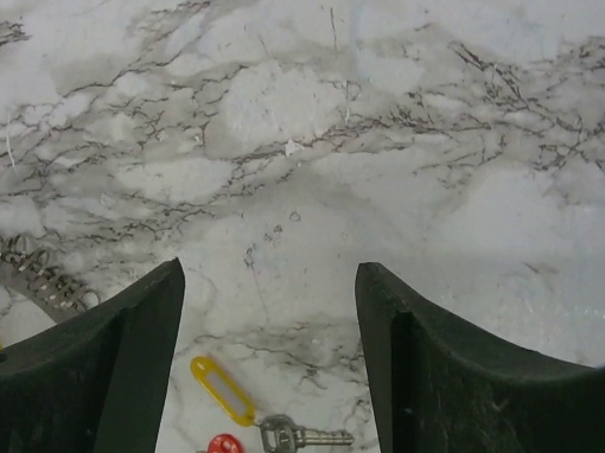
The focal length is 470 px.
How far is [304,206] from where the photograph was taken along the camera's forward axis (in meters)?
0.25

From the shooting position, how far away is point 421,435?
0.283 feet

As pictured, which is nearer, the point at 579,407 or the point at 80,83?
the point at 579,407

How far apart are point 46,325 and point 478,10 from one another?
31.7 cm

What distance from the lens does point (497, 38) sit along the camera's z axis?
216 millimetres

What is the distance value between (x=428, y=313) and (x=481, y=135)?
150 millimetres

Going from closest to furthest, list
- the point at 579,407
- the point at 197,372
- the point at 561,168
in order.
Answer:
the point at 579,407, the point at 561,168, the point at 197,372

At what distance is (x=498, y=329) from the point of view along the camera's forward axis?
9.13 inches

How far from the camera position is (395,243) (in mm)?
240

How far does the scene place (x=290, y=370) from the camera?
0.866 ft

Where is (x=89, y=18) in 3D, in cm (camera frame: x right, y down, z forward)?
(-12.8, -12.5, 27.2)

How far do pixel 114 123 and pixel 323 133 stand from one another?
129mm

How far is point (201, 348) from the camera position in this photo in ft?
0.91

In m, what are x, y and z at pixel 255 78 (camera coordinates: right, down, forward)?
(-0.025, -0.080, 0.249)

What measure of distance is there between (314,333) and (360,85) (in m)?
0.13

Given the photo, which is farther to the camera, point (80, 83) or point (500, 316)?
point (80, 83)

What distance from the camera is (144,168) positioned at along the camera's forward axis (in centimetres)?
27.4

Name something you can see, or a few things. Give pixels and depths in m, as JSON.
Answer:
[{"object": "keys", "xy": [300, 439], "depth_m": 0.267}]
